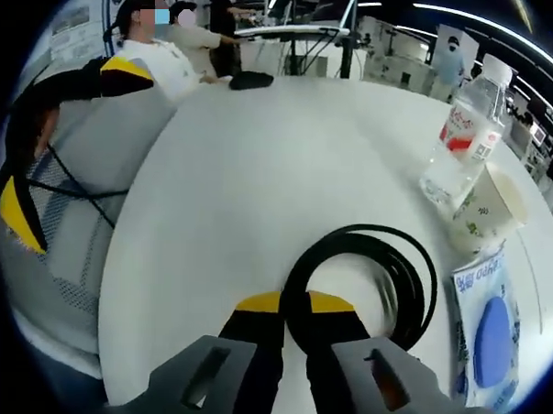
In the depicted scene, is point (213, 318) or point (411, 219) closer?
point (213, 318)

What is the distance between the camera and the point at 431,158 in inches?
6.33

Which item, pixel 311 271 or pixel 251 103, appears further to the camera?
pixel 251 103

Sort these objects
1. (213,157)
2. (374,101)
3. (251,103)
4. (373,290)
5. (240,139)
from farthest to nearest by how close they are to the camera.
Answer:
(374,101)
(251,103)
(240,139)
(213,157)
(373,290)

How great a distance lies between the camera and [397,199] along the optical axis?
0.172 m

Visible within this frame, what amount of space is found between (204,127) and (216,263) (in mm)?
217

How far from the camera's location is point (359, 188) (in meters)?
0.182

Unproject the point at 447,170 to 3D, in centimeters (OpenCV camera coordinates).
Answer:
(17.0, -3.6, 13.6)

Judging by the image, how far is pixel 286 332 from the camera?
0.340 feet

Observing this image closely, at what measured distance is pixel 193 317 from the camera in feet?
0.371

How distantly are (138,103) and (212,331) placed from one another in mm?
340

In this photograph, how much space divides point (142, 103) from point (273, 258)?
329 millimetres

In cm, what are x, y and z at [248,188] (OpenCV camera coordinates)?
(-2.6, -1.8, 18.5)

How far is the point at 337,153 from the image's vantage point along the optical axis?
0.217 metres

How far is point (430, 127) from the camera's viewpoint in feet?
0.939

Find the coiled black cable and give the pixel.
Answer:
(364, 279)

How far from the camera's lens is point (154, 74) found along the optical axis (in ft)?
1.495

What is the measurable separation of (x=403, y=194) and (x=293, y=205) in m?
0.122
